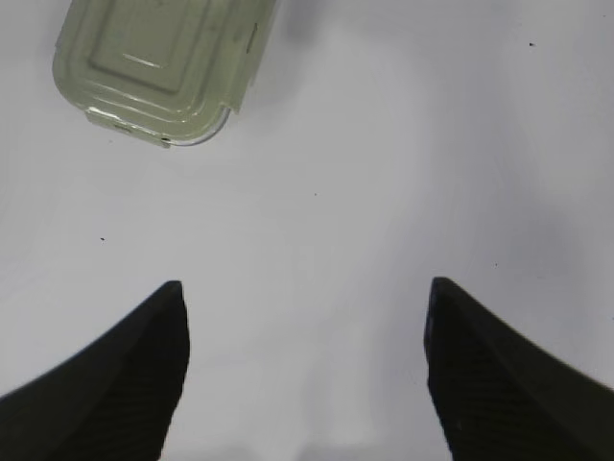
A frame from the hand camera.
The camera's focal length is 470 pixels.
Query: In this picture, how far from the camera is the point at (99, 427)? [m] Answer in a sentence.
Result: The camera sees the point at (99, 427) at a depth of 0.071 meters.
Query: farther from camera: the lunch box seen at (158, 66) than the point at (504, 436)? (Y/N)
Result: Y.
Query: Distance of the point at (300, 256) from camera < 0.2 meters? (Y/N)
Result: N.
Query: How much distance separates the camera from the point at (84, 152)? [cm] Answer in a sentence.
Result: In camera coordinates, the point at (84, 152) has a depth of 32.0 centimeters.
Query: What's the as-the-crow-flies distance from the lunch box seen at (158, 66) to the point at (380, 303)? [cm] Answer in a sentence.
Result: A string stretched from the lunch box seen at (158, 66) to the point at (380, 303) would measure 19.9 centimeters.
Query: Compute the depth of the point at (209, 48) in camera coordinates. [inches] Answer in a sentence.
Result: The z-distance from the camera to the point at (209, 48) is 10.2 inches.
